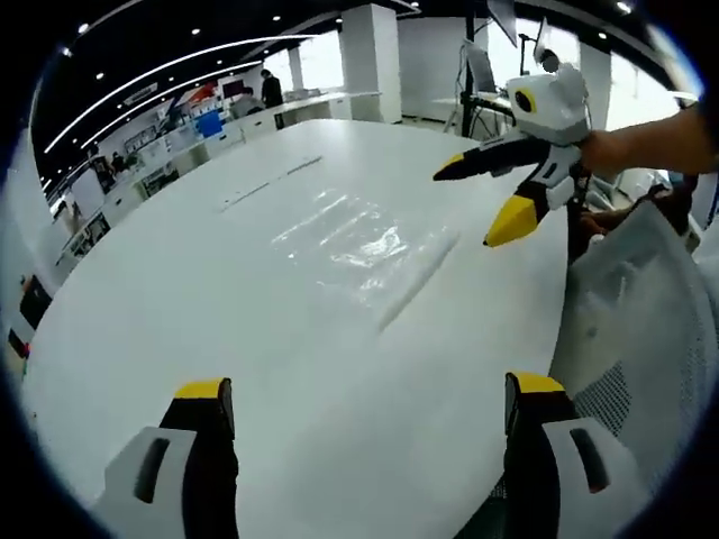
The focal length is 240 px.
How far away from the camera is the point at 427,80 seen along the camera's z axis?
3.246m

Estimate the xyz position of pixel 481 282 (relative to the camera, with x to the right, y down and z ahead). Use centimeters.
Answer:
(13.1, 1.3, 24.8)

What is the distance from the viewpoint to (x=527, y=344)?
0.619ft

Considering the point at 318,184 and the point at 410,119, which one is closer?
the point at 318,184

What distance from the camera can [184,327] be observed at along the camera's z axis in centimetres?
22.9

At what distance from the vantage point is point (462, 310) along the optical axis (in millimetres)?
226

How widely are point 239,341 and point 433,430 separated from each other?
203mm

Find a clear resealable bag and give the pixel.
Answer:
[357, 238]

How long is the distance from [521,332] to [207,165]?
3.657ft

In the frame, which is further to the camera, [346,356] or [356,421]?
[346,356]

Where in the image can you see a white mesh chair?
(640, 326)

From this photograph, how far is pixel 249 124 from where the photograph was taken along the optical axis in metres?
1.926

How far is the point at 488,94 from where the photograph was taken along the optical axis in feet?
2.095

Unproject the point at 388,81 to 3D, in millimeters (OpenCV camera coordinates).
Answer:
(379, -3306, 3167)

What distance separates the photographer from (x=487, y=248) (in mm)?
286

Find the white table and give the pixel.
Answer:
[157, 303]

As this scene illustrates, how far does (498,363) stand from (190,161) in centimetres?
325.9

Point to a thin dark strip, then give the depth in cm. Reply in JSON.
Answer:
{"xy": [270, 182], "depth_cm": 48.8}

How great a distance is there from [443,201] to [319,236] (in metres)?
0.210

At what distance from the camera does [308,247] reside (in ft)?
1.020

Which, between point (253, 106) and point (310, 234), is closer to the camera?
point (310, 234)
